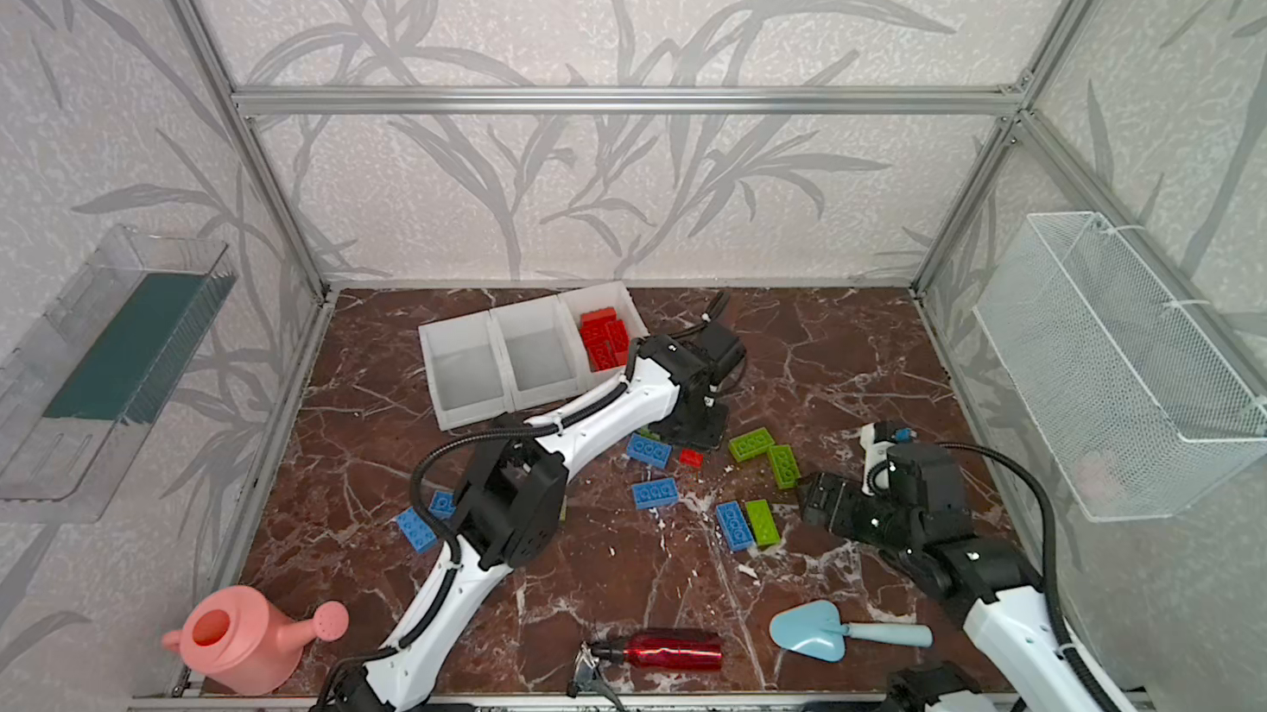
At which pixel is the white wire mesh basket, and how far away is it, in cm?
(1115, 411), 80.2 cm
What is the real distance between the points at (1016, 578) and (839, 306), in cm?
71.4
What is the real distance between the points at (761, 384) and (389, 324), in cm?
67.9
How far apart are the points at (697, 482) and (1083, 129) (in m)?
0.734
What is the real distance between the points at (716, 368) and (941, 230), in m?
0.672
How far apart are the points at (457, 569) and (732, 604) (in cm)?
41.9
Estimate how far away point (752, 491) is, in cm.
95.8
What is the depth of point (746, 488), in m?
0.962
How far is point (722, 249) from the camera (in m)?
1.220
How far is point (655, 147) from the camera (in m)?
1.053
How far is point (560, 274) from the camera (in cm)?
125.2
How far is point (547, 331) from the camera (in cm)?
114.2
